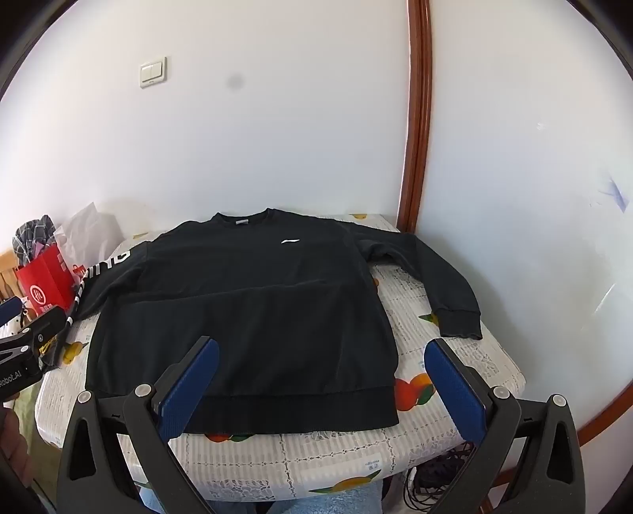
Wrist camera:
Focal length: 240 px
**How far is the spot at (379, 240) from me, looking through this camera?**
58.0 cm

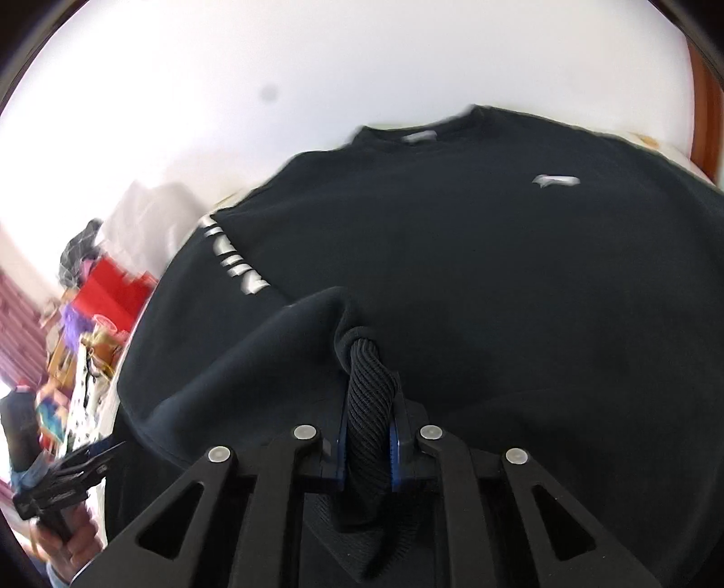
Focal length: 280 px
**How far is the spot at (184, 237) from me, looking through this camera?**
50.7 cm

